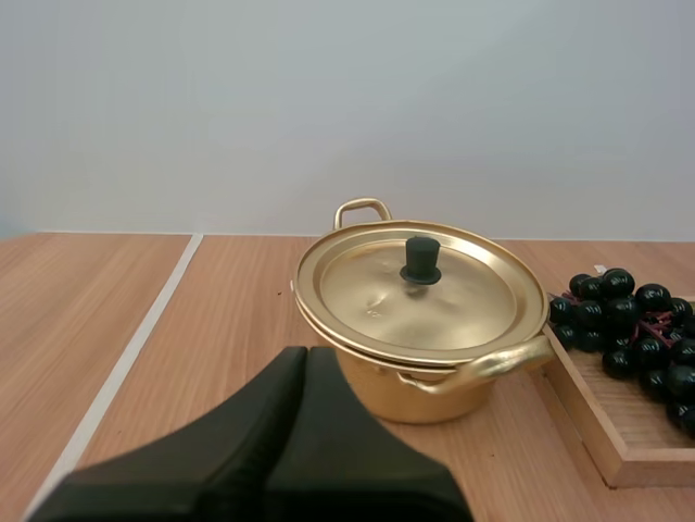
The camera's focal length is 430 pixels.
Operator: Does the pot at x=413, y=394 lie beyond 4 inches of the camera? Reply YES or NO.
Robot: YES.
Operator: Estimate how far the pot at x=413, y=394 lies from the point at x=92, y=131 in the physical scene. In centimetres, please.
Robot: 40.8 centimetres.
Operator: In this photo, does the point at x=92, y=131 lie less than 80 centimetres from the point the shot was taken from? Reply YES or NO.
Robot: YES.
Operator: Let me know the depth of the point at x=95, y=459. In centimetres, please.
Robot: 24.8 centimetres.
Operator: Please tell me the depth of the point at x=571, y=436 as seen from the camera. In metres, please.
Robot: 0.273 metres.
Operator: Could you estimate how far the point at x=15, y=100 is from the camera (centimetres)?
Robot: 41.0 centimetres.
